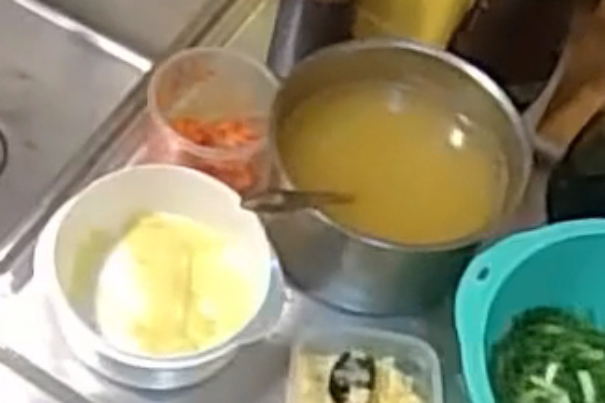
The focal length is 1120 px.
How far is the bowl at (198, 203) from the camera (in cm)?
76.9
